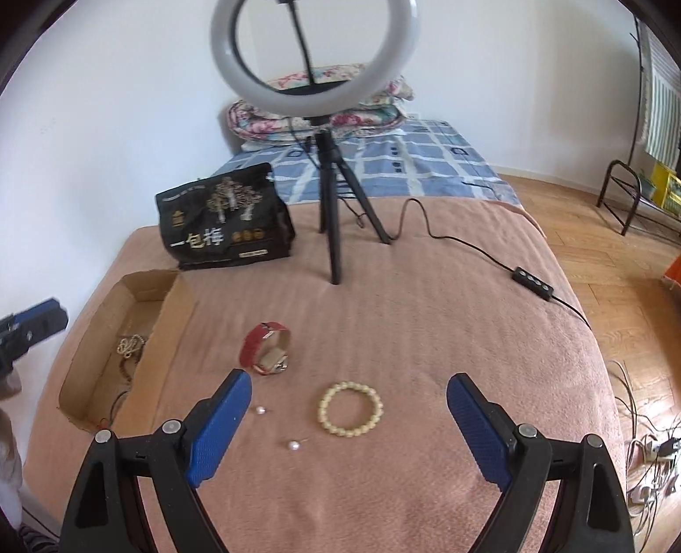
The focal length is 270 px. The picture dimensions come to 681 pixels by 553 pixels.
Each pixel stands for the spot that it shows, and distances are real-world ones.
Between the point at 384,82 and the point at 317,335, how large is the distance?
0.297 m

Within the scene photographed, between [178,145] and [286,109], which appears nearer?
[286,109]

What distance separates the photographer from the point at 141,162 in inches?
23.35

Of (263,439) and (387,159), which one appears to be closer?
(263,439)

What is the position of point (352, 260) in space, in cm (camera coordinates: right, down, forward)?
(1.9, -2.5, 41.0)

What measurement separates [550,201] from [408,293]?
1437mm

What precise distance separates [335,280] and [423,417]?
220 millimetres

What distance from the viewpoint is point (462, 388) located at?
0.092 m

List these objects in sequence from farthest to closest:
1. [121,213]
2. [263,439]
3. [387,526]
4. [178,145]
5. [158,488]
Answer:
[178,145]
[121,213]
[263,439]
[387,526]
[158,488]

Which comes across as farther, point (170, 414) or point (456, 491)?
point (170, 414)

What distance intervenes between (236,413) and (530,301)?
0.368m

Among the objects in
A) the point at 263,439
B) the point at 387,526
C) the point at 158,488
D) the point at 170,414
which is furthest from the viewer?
the point at 170,414

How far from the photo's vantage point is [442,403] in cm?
23.1

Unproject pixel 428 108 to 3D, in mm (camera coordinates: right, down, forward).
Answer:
(479, -954, 1243)

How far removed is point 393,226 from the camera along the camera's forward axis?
1.516ft

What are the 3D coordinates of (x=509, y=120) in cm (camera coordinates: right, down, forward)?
(97.5, -94.3, 116.6)

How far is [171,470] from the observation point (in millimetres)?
47

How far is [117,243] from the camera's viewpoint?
54.7cm

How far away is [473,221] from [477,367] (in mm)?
297

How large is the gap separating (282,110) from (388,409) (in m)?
0.356

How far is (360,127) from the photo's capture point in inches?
38.29

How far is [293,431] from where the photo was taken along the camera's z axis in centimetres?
22.9

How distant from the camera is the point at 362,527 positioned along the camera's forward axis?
153 millimetres
